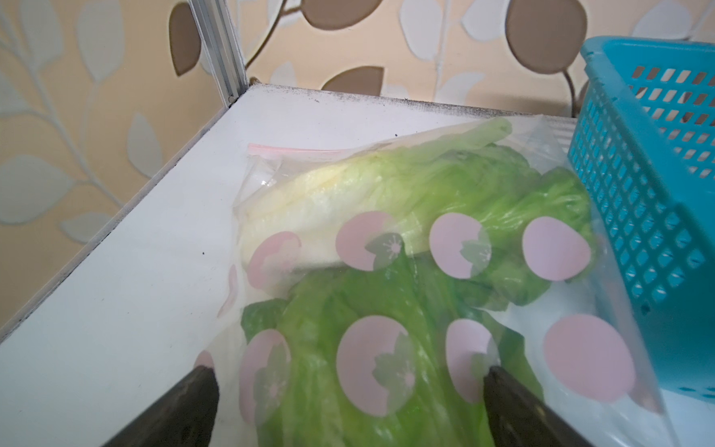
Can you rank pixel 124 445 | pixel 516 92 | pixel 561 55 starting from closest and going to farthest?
pixel 124 445 → pixel 561 55 → pixel 516 92

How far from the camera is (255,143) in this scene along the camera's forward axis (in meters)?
0.317

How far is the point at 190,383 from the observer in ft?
0.264

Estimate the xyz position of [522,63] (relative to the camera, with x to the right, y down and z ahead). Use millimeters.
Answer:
(211, -191, 354)

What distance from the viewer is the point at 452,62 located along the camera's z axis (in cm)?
36.9

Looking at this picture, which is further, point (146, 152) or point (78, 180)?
point (146, 152)

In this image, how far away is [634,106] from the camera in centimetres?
16.7

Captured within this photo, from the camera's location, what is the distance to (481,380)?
0.330ft

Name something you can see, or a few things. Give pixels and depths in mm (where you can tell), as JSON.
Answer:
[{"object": "dotted zipper bag", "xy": [587, 364]}, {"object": "blue basket", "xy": [633, 196], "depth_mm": 166}, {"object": "pink zip strip", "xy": [299, 150], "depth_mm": 309}]

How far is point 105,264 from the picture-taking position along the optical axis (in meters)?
0.210

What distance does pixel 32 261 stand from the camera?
0.228m

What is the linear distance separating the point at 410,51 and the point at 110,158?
0.380 meters

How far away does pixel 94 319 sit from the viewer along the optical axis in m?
0.183

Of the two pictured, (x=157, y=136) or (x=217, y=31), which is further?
(x=217, y=31)

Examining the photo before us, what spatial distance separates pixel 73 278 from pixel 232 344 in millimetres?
145

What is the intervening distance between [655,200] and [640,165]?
0.061 ft

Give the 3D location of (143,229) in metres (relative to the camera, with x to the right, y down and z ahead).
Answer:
(-0.189, 0.005, 0.232)

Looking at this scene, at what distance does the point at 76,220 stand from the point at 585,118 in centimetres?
47.2
